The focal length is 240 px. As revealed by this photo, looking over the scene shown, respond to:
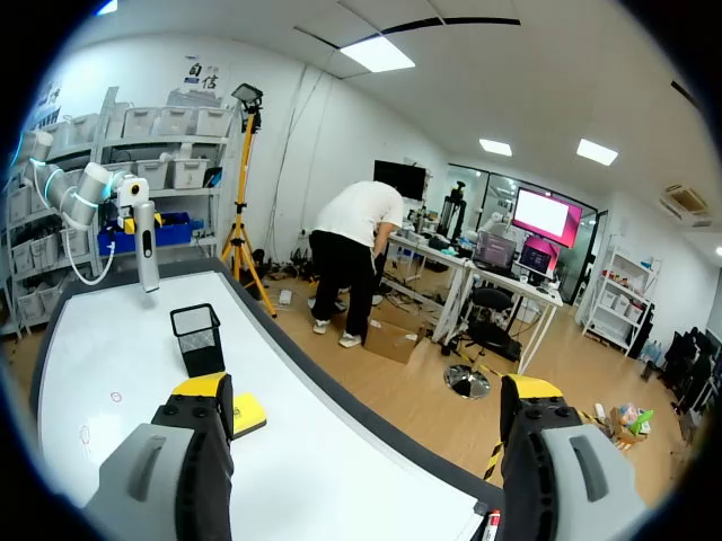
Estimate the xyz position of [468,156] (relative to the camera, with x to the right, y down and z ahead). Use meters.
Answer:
(2.490, -2.927, 4.907)

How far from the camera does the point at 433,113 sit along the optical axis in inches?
124.10

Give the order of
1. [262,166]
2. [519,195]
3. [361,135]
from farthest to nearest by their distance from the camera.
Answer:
1. [361,135]
2. [262,166]
3. [519,195]

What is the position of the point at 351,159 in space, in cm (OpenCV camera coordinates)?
(-22.2, -167.7, 313.9)

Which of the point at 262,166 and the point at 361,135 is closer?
the point at 262,166

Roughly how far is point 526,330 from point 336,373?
245.8 cm

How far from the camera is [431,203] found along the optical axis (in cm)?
527.7

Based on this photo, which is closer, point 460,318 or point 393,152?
point 460,318

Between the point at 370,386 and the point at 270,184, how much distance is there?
2.284 m

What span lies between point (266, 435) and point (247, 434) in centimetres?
2.7

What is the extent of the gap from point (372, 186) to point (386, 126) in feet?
9.045

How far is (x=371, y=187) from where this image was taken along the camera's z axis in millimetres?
1420

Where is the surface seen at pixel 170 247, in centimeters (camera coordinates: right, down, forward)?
(-150.5, -21.9, 136.2)

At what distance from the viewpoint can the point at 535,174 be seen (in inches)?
163.44

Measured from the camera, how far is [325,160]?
283.0cm

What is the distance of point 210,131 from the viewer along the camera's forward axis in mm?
1280

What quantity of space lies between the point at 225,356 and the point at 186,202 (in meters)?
2.148

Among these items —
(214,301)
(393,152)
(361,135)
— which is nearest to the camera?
(214,301)

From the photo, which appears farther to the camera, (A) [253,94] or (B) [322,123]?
(B) [322,123]

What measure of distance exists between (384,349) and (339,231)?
2.863ft

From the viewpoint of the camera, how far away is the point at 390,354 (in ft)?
5.309

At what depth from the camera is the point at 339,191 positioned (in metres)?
3.196

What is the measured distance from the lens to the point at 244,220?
7.554ft
